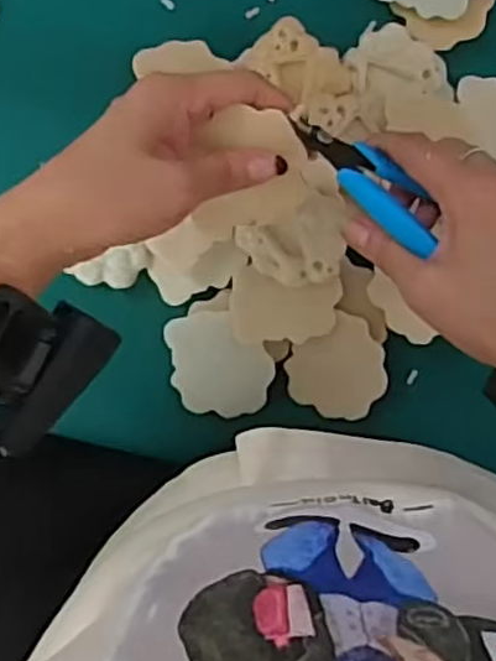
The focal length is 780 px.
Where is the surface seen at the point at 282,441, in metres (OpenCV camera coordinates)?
(0.018, 0.054, 0.397)

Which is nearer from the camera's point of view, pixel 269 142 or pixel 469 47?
pixel 269 142

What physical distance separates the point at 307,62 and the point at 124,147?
6.52 inches

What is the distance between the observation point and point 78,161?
315mm

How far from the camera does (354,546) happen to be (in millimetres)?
262

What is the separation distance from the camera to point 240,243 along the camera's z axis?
0.44 m

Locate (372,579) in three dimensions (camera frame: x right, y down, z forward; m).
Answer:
(0.039, 0.076, 0.248)

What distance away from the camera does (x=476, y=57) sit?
44.0cm

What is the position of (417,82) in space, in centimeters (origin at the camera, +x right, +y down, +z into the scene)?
(9.8, -14.3, 43.7)

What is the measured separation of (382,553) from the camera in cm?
26.5

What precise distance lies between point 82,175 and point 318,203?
0.484 ft

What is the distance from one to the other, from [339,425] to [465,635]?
9.79 inches

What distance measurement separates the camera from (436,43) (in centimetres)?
43.6

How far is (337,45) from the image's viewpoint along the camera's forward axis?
0.44 metres

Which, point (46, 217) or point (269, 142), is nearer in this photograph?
point (46, 217)

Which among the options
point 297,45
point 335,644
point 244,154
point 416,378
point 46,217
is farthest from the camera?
point 416,378

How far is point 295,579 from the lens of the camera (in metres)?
0.24

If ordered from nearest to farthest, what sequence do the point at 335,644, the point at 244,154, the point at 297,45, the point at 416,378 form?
the point at 335,644, the point at 244,154, the point at 297,45, the point at 416,378

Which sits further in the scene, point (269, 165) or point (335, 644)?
point (269, 165)

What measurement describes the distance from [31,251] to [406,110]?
23.6 centimetres

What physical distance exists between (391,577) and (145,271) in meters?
0.26

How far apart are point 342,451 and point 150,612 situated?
18.7cm

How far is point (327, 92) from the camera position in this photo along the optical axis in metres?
0.43
